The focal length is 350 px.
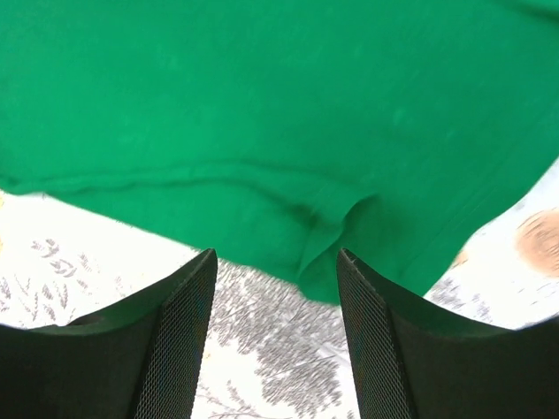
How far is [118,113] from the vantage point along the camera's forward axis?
24.3 cm

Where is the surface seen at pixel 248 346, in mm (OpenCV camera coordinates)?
(-21, 94, 237)

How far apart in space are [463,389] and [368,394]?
5.1 cm

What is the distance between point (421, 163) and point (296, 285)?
10.4cm

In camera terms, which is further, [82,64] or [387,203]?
[82,64]

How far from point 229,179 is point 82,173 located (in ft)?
0.378

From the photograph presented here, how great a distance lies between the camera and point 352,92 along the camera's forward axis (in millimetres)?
205

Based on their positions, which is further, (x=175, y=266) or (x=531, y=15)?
(x=175, y=266)

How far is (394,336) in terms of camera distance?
7.5 centimetres

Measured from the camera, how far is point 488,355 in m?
0.045

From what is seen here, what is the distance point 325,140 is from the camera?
0.210 m

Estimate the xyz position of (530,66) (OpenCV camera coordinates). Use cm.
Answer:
(13.3, -7.6, 18.3)

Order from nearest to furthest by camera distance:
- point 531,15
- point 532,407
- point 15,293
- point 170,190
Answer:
point 532,407 → point 531,15 → point 170,190 → point 15,293

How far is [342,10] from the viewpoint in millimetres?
204

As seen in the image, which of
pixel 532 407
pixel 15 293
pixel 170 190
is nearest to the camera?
pixel 532 407

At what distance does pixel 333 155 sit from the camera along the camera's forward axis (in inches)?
8.21

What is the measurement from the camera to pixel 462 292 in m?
0.203

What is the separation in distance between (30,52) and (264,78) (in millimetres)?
183

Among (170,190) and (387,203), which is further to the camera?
(170,190)

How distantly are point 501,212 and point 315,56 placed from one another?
0.454 ft

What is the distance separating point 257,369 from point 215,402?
0.143 feet

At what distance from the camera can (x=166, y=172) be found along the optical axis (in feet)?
0.776

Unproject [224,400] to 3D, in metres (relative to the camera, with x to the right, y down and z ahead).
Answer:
(-0.039, 0.136, 0.245)
